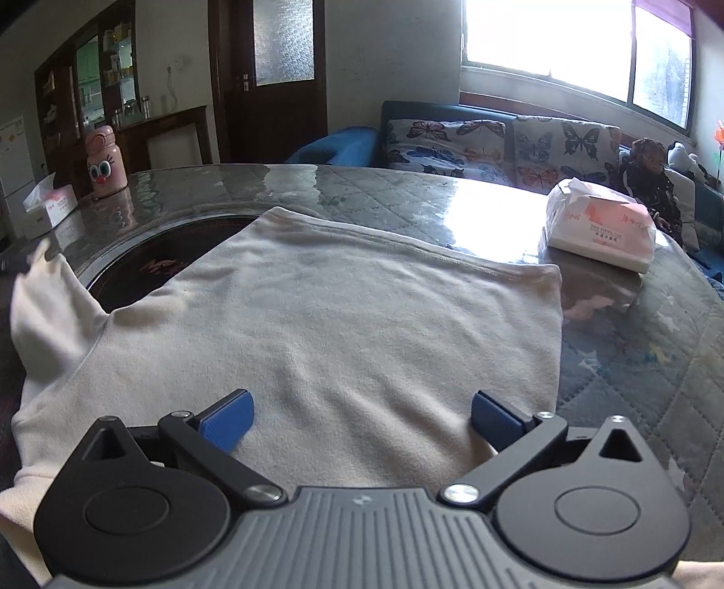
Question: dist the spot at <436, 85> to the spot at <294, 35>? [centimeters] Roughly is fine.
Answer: 118

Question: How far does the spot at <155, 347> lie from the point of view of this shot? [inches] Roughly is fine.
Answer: 8

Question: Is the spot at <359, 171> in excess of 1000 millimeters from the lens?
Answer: no

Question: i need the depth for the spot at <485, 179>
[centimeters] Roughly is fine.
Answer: 137

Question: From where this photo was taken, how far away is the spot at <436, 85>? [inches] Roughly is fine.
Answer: 61

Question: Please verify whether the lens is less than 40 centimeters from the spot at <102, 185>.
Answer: no

